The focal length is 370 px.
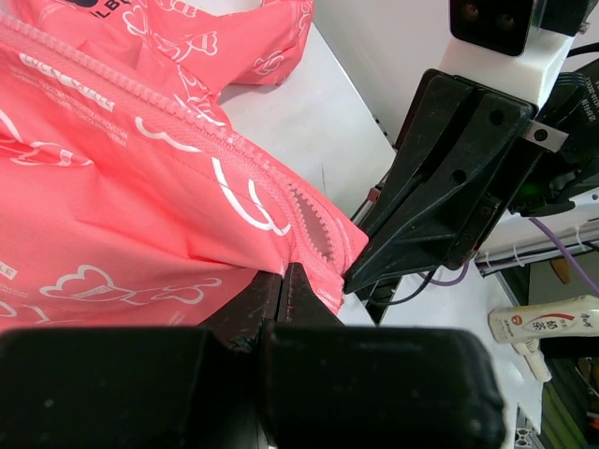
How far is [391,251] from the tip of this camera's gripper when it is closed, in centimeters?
7.5

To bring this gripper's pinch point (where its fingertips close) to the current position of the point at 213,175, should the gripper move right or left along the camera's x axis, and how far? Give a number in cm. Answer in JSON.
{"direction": "left", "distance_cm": 2.6}

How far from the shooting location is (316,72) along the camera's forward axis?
1.960 feet

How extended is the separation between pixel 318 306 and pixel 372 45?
695 millimetres

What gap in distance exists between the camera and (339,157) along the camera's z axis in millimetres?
564

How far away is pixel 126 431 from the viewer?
1.14 inches

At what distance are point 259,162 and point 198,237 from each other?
3.9cm

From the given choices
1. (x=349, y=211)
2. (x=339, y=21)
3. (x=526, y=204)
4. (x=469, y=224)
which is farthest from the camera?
(x=339, y=21)

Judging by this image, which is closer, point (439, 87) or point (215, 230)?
point (215, 230)

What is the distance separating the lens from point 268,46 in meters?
0.404

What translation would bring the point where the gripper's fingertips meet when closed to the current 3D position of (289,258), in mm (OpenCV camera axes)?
(2, -5, -7)

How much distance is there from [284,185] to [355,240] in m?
0.057

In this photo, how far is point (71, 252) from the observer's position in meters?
0.157

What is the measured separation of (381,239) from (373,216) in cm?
1.4

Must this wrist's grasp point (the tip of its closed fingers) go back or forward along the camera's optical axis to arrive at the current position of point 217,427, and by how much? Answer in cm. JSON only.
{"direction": "back", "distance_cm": 10.0}

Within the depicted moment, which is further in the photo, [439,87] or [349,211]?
[349,211]

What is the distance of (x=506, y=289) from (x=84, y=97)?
37.22 inches

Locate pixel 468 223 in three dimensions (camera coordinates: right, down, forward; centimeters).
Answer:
(10.0, -0.3, 21.7)

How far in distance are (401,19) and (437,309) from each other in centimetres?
50.1

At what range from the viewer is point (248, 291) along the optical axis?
10.8cm

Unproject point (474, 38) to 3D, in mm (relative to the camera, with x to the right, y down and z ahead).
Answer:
(92, -99, 191)

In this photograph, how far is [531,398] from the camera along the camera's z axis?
2.436ft

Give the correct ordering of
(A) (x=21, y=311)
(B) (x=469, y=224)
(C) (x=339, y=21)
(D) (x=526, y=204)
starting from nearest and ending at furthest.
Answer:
(A) (x=21, y=311) → (B) (x=469, y=224) → (D) (x=526, y=204) → (C) (x=339, y=21)

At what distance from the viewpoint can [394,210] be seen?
0.197 meters

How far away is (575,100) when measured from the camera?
8.80 inches

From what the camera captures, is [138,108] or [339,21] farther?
[339,21]

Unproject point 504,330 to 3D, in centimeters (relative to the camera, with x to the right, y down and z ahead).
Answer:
(39.6, 19.9, 70.5)
